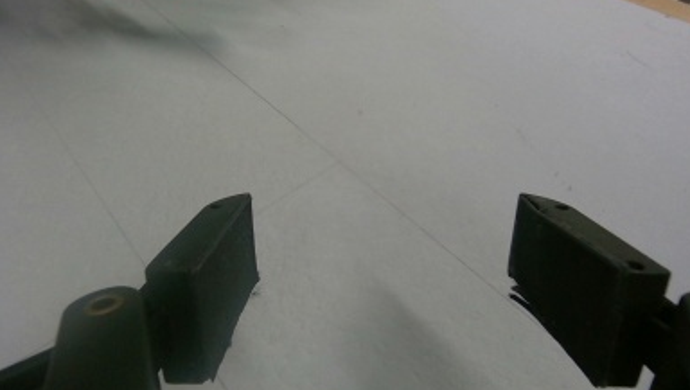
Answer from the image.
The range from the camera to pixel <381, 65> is 24.1 cm.
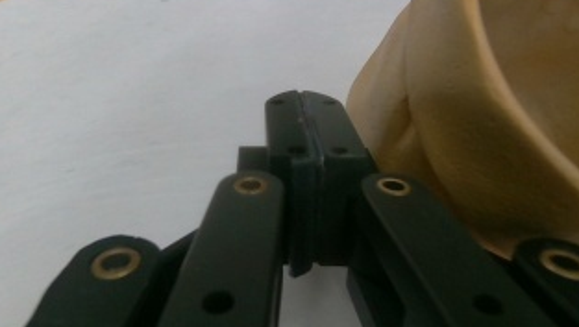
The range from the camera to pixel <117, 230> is 11.4 cm.
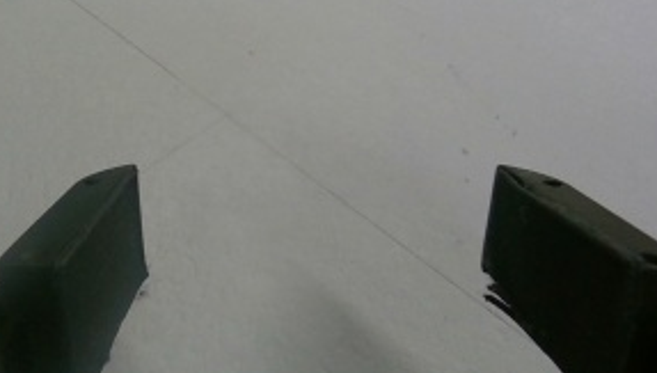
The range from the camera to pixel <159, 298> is 13.9 cm.
